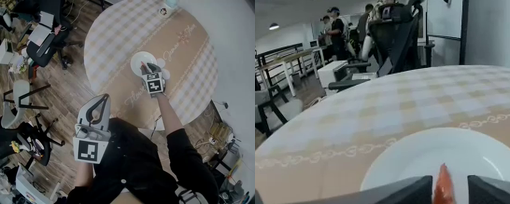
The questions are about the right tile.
In terms of distance to the camera, between the plate seen at (398, 160) and the spot at (322, 75) the larger belongs to the spot at (322, 75).
Relative to the camera, the spot at (333, 114) sits at a depth of two hundred seventy-eight millimetres.
In this image, the depth of the spot at (471, 51) is roughly one thousand one hundred forty-nine millimetres.
Between the spot at (472, 23) and the spot at (433, 8), the object deeper in the scene is the spot at (433, 8).
The distance between the camera and the spot at (459, 1) comes out to six hundred eighty-three millimetres.
The spot at (468, 76) sits three hundred forty-three millimetres from the camera.
